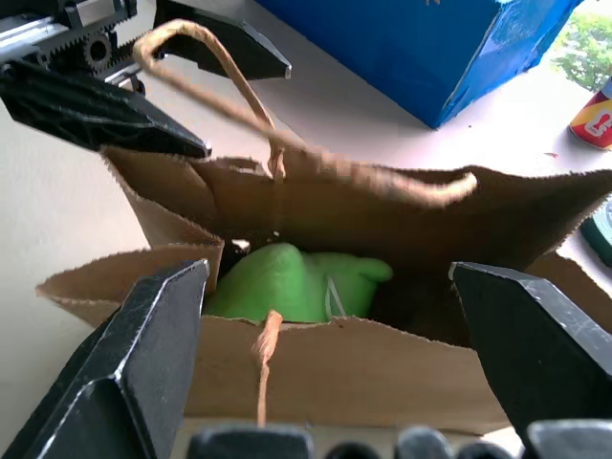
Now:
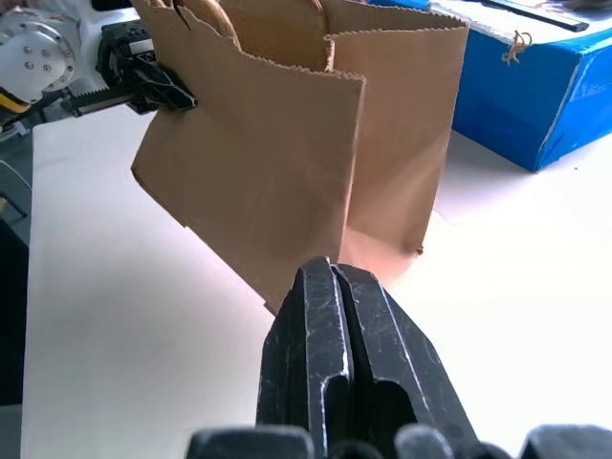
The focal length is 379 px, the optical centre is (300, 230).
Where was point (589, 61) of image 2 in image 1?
[505, 12]
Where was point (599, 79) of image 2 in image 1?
[504, 35]
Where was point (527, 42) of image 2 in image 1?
out of view
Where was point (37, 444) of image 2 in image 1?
out of view
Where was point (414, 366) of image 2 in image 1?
on the gripper
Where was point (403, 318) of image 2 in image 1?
on the gripper
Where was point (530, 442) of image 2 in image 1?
on the gripper
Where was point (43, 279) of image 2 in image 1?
out of view
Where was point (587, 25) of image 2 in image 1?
out of view
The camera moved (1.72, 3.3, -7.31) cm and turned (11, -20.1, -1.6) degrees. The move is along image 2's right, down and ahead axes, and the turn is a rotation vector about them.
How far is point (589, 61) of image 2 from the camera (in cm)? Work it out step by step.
Same point in image 1: (505, 12)
Lens distortion: small
Without the rotation = (505, 12) rotated by (-11, 20.1, 1.6) degrees = (698, 60)
Parallax in x = 698 - 589 = 109 px
Pixels from centre = 698 - 300 = 398 px
Depth = (focal length * move right - pixels from centre * move ahead) / parallax = (379 * 1.72 - 398 * (-7.31)) / 109 = (651.88 - (-2909.38)) / 109 = 3561.26 / 109 = 32.7 cm
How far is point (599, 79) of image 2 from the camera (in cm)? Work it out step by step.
Same point in image 1: (504, 35)
Lens distortion: small
Without the rotation = (504, 35) rotated by (-11, 20.1, 1.6) degrees = (700, 85)
Parallax in x = 700 - 599 = 101 px
Pixels from centre = 700 - 300 = 400 px
Depth = (focal length * move right - pixels from centre * move ahead) / parallax = (379 * 1.72 - 400 * (-7.31)) / 101 = (651.88 - (-2924)) / 101 = 3575.88 / 101 = 35.4 cm
